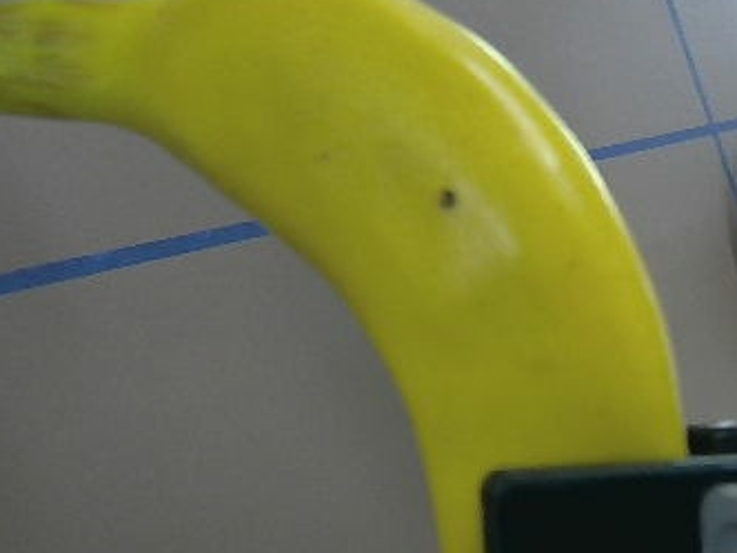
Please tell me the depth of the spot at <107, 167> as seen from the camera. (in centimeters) 56.2
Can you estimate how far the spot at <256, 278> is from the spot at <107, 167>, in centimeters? 9.9
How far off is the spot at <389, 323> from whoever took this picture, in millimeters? 134
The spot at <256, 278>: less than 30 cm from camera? nope
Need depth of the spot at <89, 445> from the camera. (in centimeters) 50.9
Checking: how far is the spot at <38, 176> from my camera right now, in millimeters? 536
